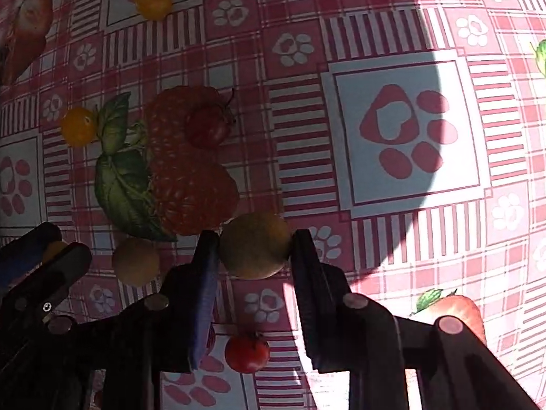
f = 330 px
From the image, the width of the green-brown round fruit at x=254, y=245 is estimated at 2.5 cm.
